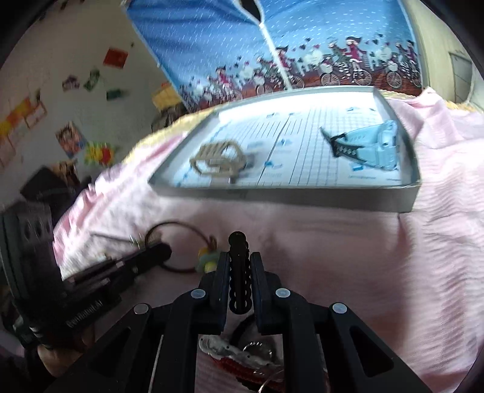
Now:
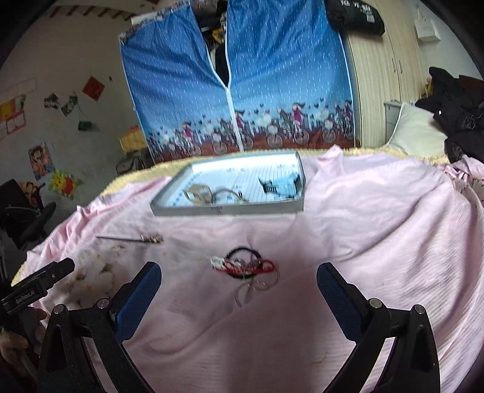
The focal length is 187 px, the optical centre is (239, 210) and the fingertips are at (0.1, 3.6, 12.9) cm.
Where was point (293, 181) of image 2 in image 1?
[391, 139]
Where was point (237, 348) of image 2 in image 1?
out of view
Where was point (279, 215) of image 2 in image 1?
[363, 215]
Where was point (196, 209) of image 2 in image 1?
[209, 191]
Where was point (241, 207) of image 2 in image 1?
[287, 192]
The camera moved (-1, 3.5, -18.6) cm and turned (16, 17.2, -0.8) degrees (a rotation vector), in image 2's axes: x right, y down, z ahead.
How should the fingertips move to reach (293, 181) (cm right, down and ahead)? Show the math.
Same point in image 1: (391, 139)
Lens distortion: too large to triangulate
Estimated depth ≈ 34.5 cm
Right of the camera ≈ 10.4 cm
Down from the camera ≈ -5.7 cm
Offset = (right, down, depth) - fingertips = (10.4, -5.7, 34.5) - (0.1, 3.6, 12.9) = (10.3, -9.3, 21.6) cm
Between the fingers? no
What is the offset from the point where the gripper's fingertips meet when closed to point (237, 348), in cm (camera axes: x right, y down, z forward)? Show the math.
Same point in image 1: out of view, so can't triangulate
Estimated depth ≈ 14.4 cm
Right of the camera ≈ -0.1 cm
Down from the camera ≈ 13.3 cm
Offset = (right, down, depth) - fingertips = (-0.1, 13.3, 14.4) - (0.1, 3.6, 12.9) = (-0.2, 9.7, 1.5) cm
Between the fingers? no
